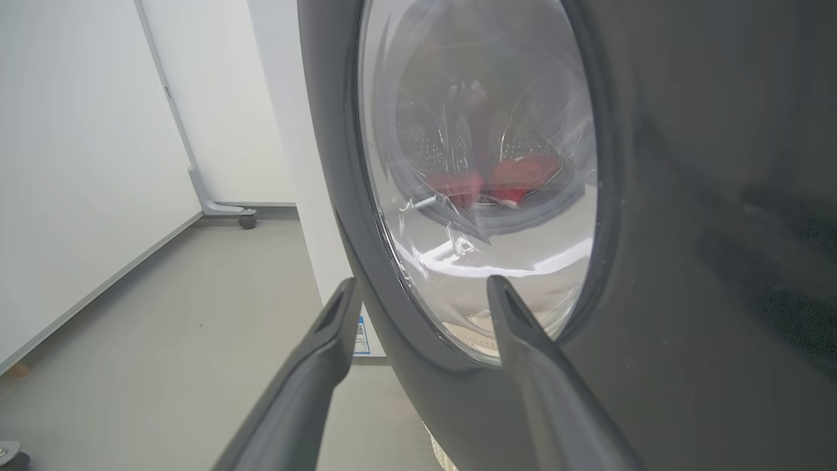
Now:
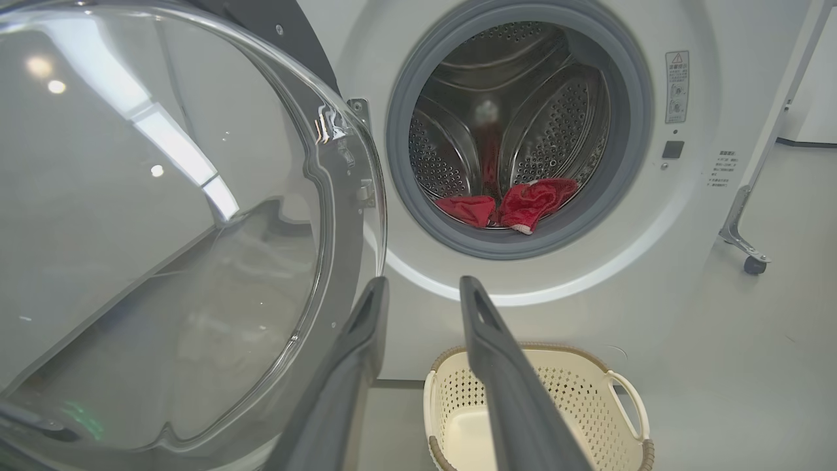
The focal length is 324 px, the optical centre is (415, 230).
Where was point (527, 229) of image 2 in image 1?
[514, 204]
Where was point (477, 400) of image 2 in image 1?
hidden
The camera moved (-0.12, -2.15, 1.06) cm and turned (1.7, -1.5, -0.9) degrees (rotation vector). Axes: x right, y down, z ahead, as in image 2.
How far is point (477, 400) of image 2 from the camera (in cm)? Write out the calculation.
In image 1: hidden, so can't triangulate
Estimated depth ≈ 53.2 cm
